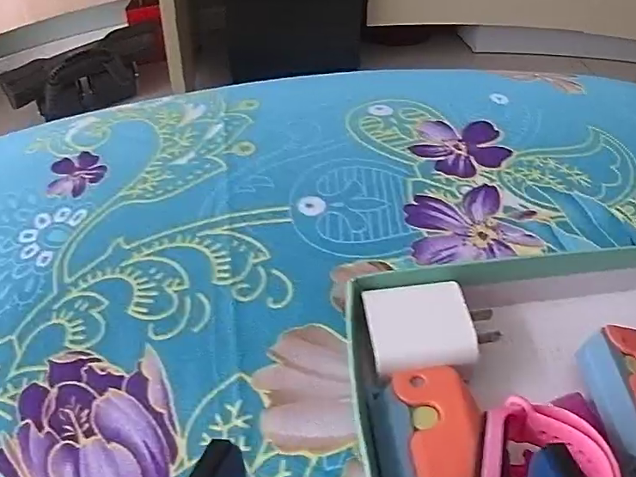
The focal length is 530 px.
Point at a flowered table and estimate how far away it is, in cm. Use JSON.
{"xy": [47, 253], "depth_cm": 24.8}
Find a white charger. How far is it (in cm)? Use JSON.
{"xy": [425, 327], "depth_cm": 21.0}
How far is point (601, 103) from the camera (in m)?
0.37
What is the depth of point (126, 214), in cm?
26.9
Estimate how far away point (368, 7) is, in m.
1.12
